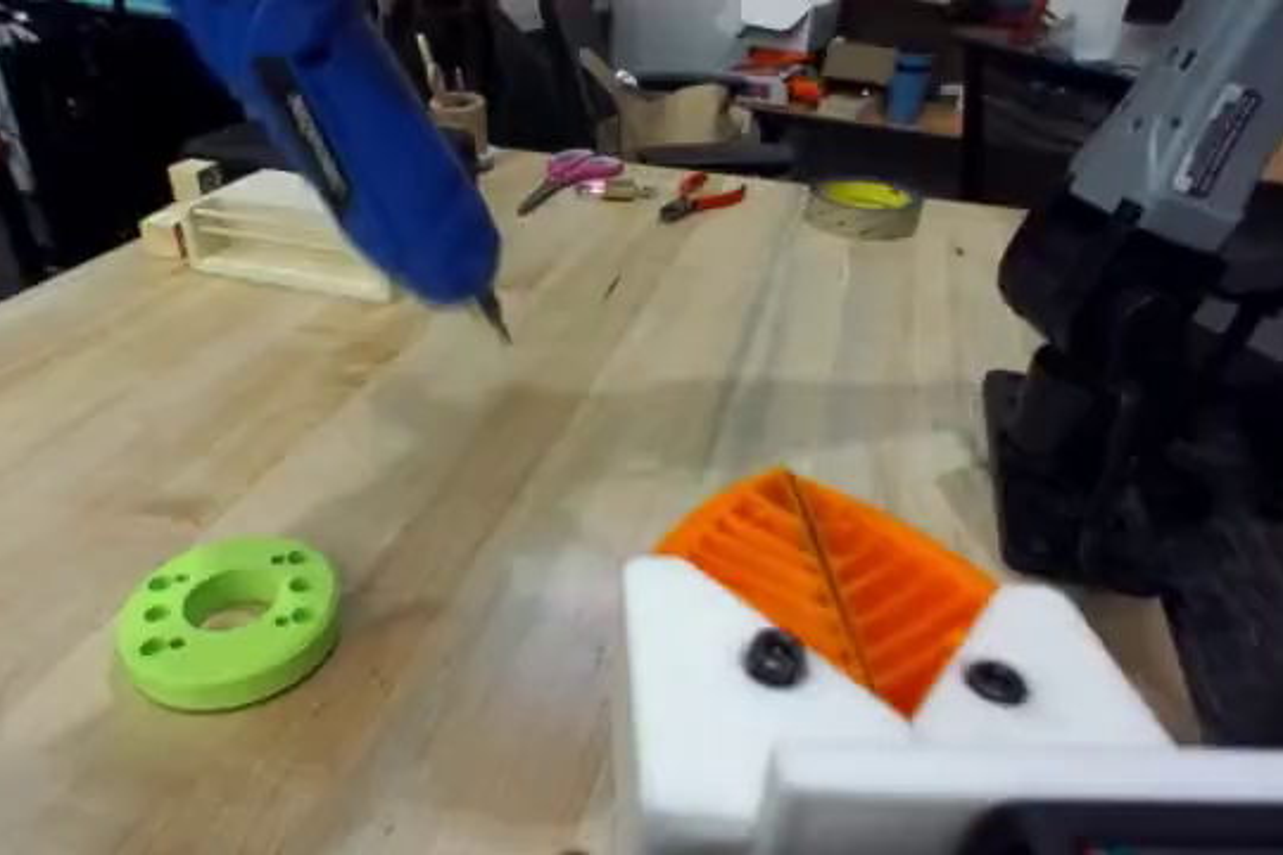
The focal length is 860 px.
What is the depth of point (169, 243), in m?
0.717
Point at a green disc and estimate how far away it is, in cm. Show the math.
Position in the image: (200, 663)
Opposite edges: (117, 623), (336, 623)
Size in the image = 336 - 117 = 219 px
True size ≈ 8.7 cm
Depth = focal length * true size / size in the image = 860 * 8.7 / 219 = 34.2 cm
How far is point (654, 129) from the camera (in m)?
1.543
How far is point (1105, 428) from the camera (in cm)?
42.9
